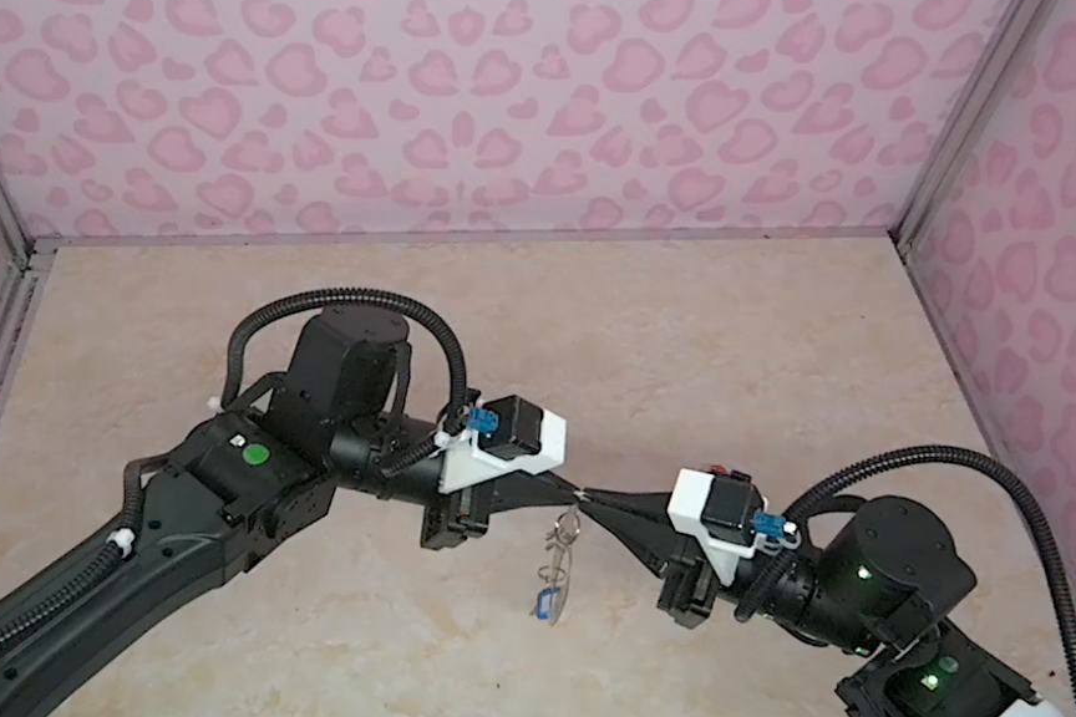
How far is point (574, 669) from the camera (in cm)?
87.6
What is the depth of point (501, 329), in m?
1.13
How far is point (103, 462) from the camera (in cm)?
102.0
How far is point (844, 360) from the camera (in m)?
1.10
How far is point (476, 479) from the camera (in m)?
0.58
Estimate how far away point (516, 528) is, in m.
0.68
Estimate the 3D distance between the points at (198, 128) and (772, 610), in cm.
83.4
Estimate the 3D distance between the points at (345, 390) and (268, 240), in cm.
71.4
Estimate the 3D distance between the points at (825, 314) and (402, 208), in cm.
54.5
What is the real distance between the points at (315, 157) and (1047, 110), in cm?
81.9
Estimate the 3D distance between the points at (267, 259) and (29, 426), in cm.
35.2
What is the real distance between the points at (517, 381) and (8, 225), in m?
0.69
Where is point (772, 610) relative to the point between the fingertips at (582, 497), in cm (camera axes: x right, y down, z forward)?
11.5, 6.4, -5.3
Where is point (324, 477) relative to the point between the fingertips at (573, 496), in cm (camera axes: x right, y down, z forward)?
-16.6, -2.9, -9.5
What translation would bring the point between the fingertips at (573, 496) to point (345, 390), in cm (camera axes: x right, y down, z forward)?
-15.4, -8.1, -8.7
